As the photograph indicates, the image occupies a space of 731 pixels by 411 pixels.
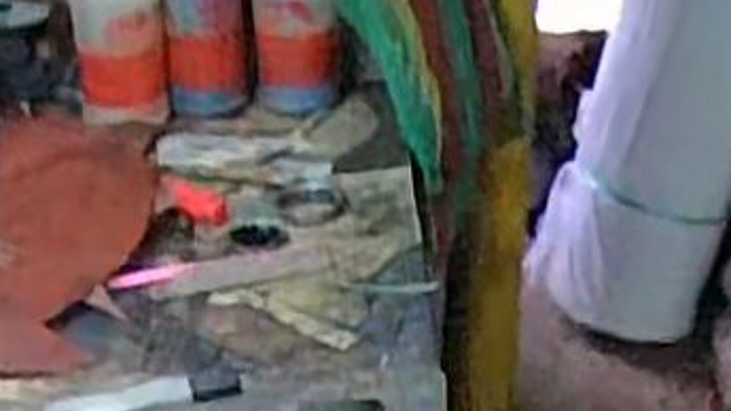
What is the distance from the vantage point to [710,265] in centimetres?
212.1

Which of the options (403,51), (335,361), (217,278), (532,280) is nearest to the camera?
(335,361)

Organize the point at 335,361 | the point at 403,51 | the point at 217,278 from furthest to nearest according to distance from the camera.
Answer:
the point at 403,51 > the point at 217,278 > the point at 335,361

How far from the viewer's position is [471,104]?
3.849ft

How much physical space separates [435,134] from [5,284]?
1.218ft

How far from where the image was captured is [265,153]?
108.6 centimetres

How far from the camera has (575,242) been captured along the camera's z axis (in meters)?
2.206

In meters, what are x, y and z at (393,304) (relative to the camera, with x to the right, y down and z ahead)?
(0.018, 0.066, 0.878)

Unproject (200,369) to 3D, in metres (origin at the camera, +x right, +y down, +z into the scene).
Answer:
(-0.101, 0.100, 0.803)

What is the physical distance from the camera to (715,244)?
83.51 inches

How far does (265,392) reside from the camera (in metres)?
0.774

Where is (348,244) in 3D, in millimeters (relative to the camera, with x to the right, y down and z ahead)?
(-12, 29, 957)

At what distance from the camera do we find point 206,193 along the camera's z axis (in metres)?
1.002

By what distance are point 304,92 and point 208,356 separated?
1.218 ft

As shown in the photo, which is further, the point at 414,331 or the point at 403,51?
the point at 403,51

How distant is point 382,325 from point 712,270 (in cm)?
136.0

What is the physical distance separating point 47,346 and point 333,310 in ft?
0.619

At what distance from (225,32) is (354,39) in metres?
0.110

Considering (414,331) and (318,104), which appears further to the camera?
(318,104)

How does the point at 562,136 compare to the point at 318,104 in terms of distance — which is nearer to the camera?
the point at 318,104

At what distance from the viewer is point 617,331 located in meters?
2.265

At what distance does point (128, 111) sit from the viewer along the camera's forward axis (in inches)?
43.70

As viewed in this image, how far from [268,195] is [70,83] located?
0.227 m
